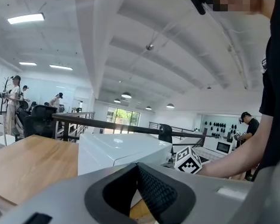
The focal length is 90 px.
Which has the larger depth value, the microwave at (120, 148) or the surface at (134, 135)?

surface at (134, 135)

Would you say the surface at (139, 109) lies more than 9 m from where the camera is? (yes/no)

no

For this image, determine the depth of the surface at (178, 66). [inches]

152.6

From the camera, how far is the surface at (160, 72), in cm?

465.1

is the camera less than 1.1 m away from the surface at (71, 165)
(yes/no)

yes

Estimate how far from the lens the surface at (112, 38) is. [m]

2.724

